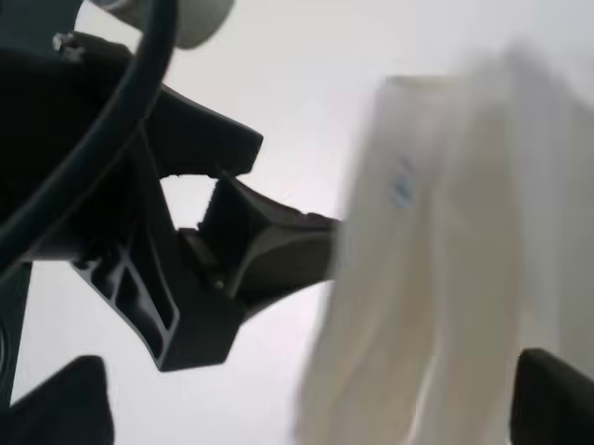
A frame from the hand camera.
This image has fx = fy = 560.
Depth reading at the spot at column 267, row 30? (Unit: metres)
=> 0.348 m
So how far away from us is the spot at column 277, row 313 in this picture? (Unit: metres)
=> 0.311 m
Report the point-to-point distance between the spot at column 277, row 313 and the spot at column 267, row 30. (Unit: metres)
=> 0.175 m
